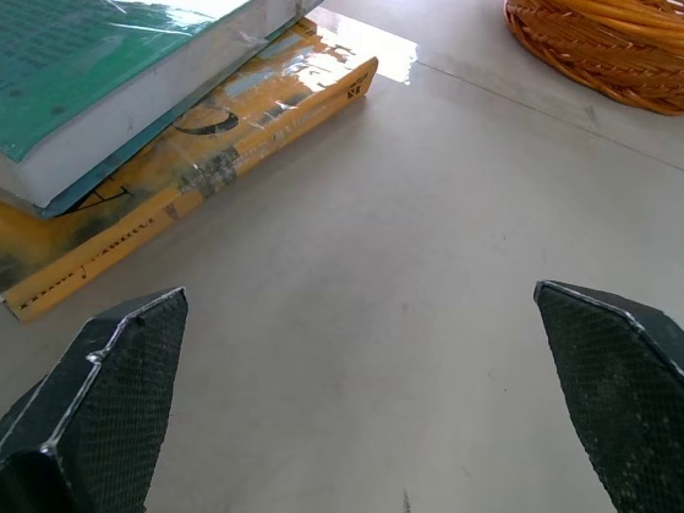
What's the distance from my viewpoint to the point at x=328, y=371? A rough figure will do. around 171 mm
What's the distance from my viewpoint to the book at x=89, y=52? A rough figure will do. around 173 mm
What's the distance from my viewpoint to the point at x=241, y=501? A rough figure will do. around 138 mm
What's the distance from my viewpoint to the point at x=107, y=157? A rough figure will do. around 177 mm
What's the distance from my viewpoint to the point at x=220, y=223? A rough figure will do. around 203 mm
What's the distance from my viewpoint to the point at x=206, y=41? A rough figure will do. around 199 mm
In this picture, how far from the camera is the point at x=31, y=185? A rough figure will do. around 148 mm
